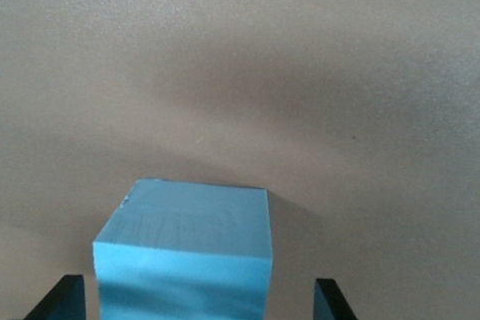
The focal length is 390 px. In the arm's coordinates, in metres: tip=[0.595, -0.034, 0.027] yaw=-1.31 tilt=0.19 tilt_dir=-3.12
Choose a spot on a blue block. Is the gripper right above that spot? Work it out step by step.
Blue block: at (186, 301)
Where the gripper would land: (200, 300)
Error right in the image ≈ -0.001 m
Error up in the image ≈ 0.023 m
Image right, in the arm's axes = (cos(yaw), sin(yaw)) = (cos(-1.31), sin(-1.31)) = (0.258, -0.966)
Image up, in the arm's axes = (-sin(yaw), cos(yaw)) = (0.966, 0.258)
Move = error right · image right + error up · image up = -0.001 · (0.258, -0.966) + 0.023 · (0.966, 0.258) = (0.022, 0.007) m
Target = tip + move = (0.595, -0.034) + (0.022, 0.007) = (0.617, -0.027) m
Distance to move = √(0.022² + 0.007²) = 0.023 m
Lined up (within 0.02 m)? 0.023 ≥ 0.02, so no
